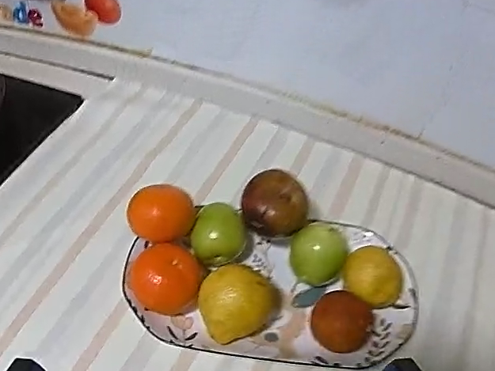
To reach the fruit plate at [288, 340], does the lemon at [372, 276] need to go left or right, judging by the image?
left
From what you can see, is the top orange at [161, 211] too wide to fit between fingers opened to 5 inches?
no
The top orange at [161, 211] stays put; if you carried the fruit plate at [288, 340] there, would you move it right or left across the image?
left
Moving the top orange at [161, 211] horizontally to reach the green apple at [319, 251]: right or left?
right
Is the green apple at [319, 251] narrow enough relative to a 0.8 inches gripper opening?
no
